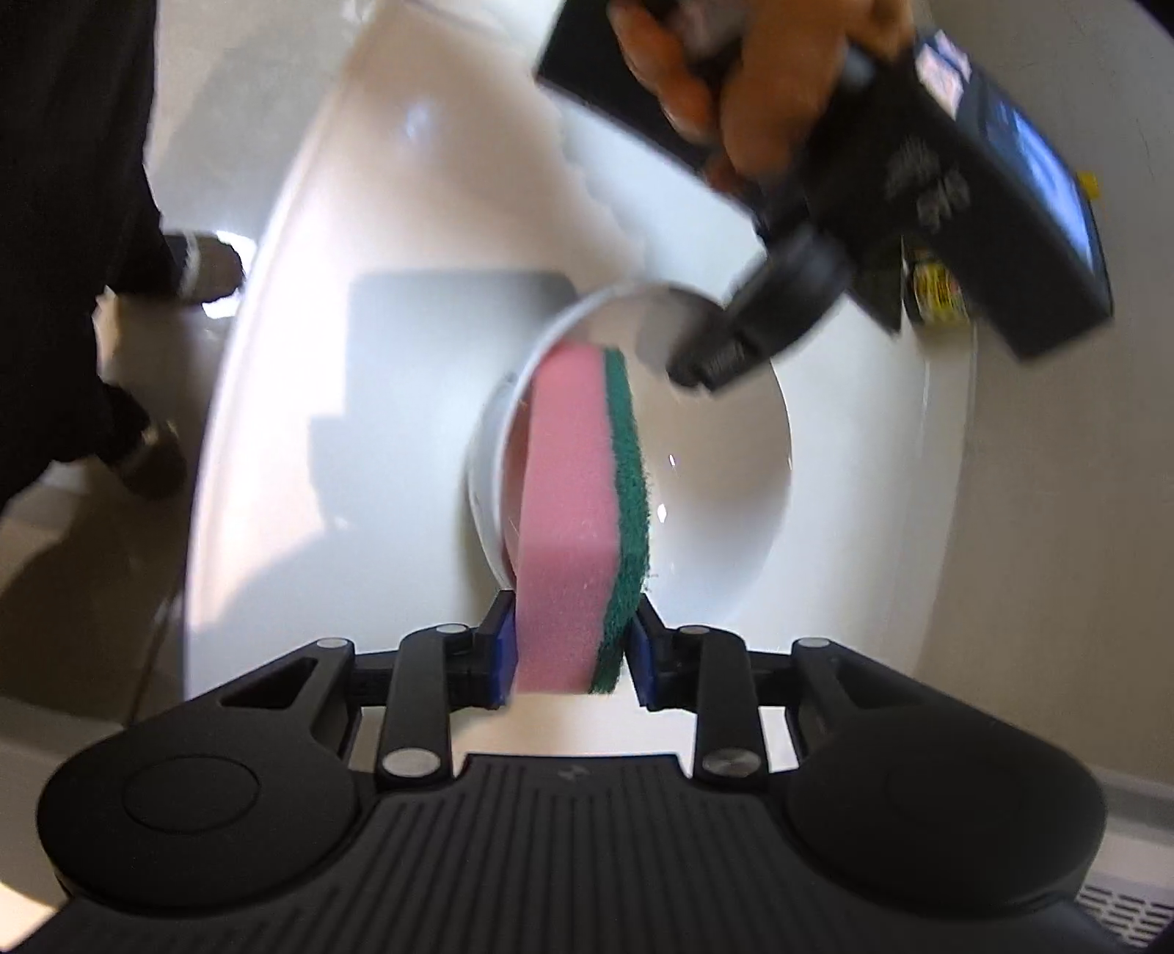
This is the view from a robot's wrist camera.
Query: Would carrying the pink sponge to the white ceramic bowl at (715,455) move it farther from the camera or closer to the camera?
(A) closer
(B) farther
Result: B
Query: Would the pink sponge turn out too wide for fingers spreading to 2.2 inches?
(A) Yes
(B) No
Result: B
